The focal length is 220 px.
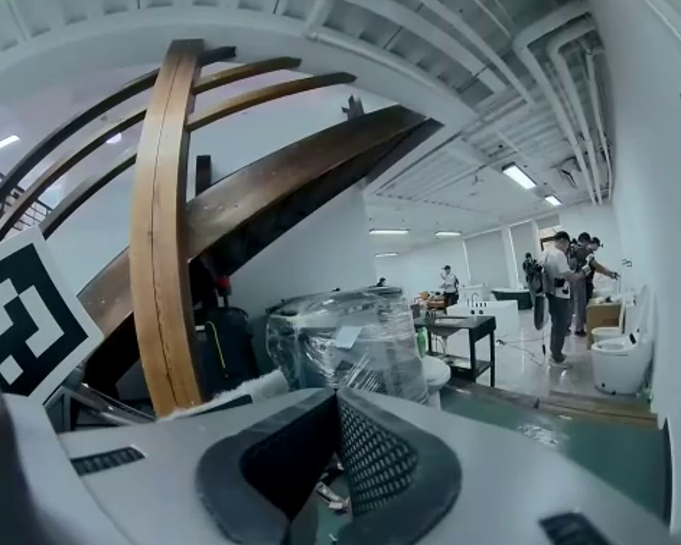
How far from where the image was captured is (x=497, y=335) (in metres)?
3.554

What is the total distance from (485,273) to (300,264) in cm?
522.9

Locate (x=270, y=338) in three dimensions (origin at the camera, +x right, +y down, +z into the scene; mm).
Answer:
(-356, 334, 1052)

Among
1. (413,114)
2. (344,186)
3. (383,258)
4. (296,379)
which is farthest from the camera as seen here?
(383,258)

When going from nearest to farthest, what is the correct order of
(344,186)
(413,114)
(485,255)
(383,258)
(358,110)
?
(413,114) < (344,186) < (358,110) < (383,258) < (485,255)

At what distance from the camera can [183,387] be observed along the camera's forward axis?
0.492m

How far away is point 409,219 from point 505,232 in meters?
2.883

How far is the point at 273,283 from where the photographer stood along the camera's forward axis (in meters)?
2.003

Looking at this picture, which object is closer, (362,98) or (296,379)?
(296,379)

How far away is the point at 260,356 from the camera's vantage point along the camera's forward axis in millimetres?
1874

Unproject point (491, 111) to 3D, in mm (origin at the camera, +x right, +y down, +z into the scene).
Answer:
(1271, -1371, 1404)

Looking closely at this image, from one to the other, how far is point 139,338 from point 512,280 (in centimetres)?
667.8

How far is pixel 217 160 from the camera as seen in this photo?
6.505 feet

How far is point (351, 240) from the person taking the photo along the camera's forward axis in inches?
99.86

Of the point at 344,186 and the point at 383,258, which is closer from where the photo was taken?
the point at 344,186

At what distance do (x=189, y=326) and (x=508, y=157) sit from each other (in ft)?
11.586

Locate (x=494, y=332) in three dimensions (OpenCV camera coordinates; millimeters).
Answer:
(1630, 620, 1991)

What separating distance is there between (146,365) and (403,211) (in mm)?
4438

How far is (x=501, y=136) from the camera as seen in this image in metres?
1.687

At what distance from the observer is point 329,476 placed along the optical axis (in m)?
0.906

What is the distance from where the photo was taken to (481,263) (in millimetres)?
5286

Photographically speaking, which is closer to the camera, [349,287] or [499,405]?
[499,405]

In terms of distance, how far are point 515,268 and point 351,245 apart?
489.7cm
